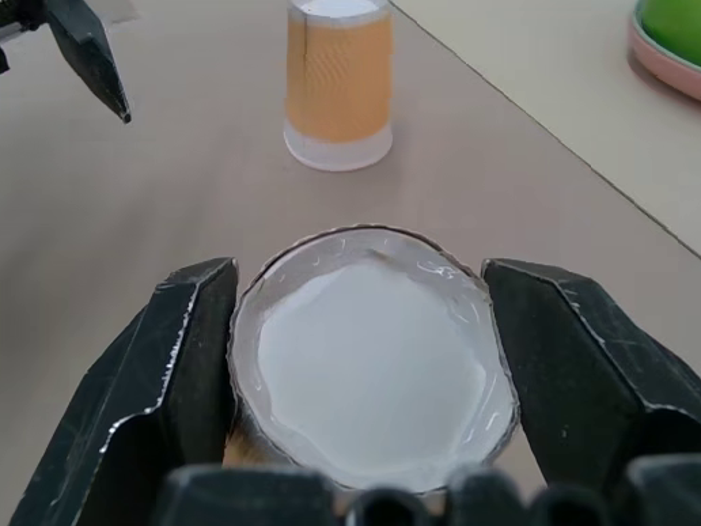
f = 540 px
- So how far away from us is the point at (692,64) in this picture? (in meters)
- The camera is 0.357 meters from the point at (692,64).
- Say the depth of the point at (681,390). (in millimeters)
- Somewhere near 63 millimeters.
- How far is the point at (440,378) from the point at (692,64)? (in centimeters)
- That's roughly 36.9 centimeters.
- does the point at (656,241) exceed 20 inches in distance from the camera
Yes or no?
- no
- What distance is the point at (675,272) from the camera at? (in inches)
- Its depth is about 10.8 inches.
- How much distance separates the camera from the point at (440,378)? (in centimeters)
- Close to 9.2 centimeters.
